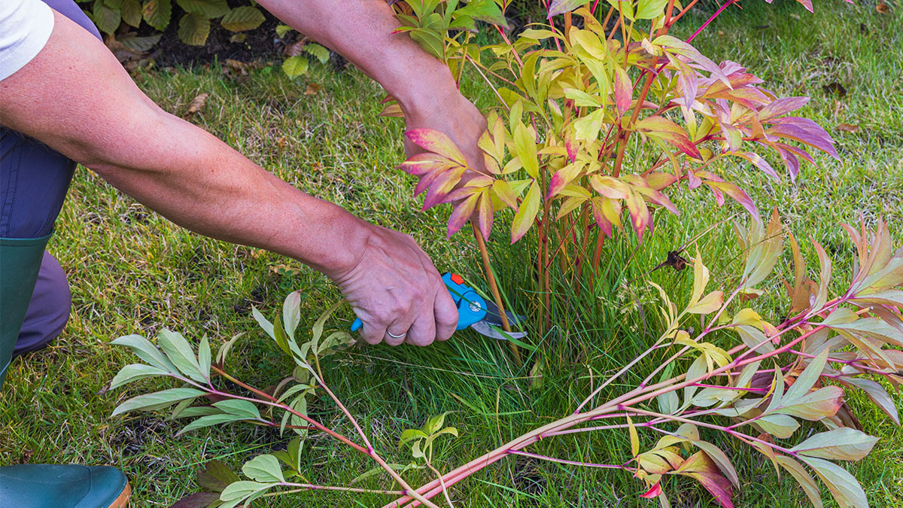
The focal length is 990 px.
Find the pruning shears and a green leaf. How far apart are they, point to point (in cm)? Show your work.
Pruning shears: pixel (472, 311), depth ≈ 120.5 cm
Green leaf: pixel (156, 400), depth ≈ 110.2 cm
Difference in the image plane ≈ 36.7 cm
Depth difference = 120.5 − 110.2 = 10.3 cm
Distance = √(difference in the image plane² + depth difference²) = √(36.7² + 10.3²) = 38.1 cm
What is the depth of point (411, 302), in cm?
111.3
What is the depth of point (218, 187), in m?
1.008
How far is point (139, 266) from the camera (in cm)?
155.5
